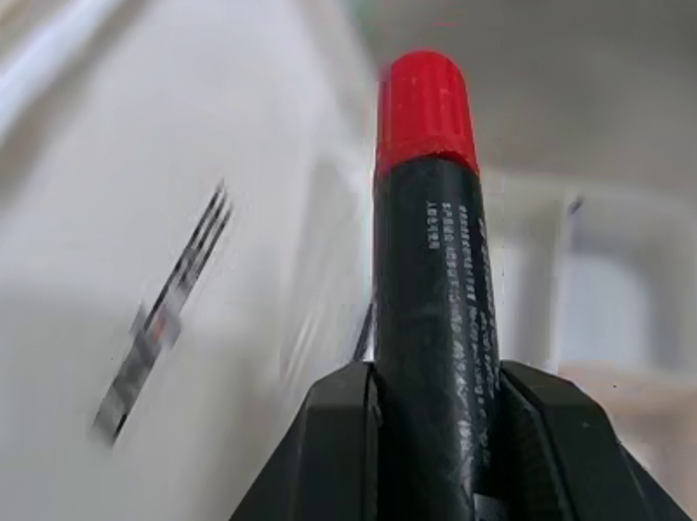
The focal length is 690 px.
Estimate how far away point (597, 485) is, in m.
0.065
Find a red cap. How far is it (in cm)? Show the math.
Position in the image: (423, 96)
Endpoints: (380, 115), (468, 110)
Apparent size = sqrt((468 - 380)^2 + (115 - 110)^2) = 88 px
True size ≈ 1.6 cm
Distance = focal length * true size / apparent size = 690 * 1.6 / 88 = 12.5 cm
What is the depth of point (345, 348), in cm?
17.1
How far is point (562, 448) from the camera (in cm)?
6.9
